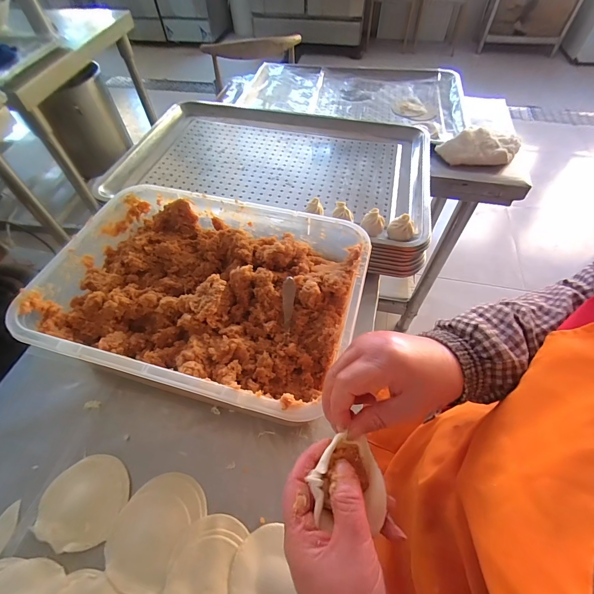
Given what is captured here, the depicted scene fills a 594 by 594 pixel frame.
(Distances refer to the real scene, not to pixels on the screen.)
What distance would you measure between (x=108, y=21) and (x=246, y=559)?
198.7cm

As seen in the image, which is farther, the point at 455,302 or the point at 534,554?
the point at 455,302

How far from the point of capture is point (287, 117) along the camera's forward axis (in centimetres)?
75.1

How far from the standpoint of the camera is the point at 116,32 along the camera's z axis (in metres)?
1.435

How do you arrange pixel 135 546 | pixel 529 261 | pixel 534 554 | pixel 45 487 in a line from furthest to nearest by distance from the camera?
pixel 529 261, pixel 45 487, pixel 135 546, pixel 534 554

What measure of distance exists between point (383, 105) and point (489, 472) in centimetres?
94.4

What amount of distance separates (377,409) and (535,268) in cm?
186.8

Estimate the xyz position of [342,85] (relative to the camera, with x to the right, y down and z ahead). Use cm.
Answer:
(13.7, -63.5, 96.7)

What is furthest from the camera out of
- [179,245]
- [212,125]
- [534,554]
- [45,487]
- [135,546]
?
[212,125]

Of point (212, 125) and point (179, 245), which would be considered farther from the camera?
point (212, 125)

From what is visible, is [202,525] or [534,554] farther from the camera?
[202,525]

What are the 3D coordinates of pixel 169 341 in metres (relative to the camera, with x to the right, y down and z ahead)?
(-0.165, 0.058, 0.418)

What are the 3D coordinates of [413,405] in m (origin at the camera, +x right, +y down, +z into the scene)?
(0.088, 0.082, 0.244)

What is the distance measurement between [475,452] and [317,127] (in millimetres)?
706

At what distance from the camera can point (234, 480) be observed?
1.232 feet

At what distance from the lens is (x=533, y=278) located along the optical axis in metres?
1.652

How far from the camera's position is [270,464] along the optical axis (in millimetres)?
384

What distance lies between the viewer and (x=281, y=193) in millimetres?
601

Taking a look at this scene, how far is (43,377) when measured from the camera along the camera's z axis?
1.489 ft

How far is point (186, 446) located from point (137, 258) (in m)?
0.263

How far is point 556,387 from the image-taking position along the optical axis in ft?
0.693

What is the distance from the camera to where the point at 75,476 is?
0.375 m

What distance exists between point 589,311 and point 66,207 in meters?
2.268
